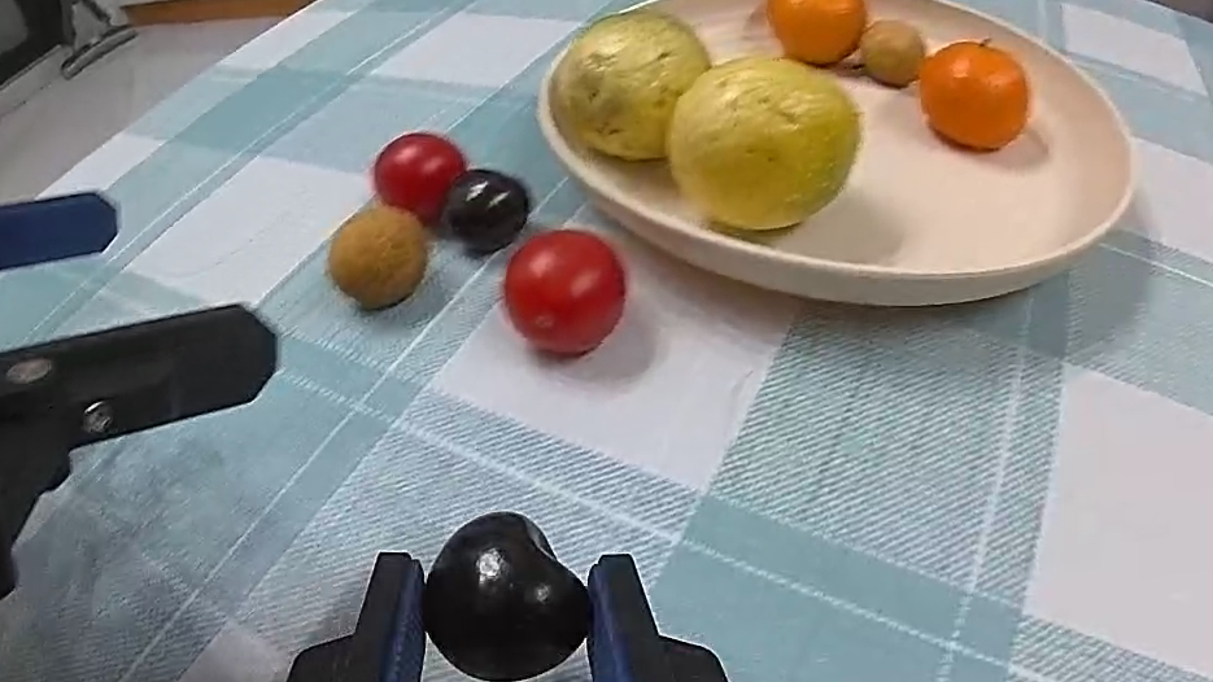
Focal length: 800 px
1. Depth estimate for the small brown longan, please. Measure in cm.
around 21.1cm
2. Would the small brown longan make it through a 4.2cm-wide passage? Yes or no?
yes
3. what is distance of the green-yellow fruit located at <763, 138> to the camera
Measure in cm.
around 18.1cm
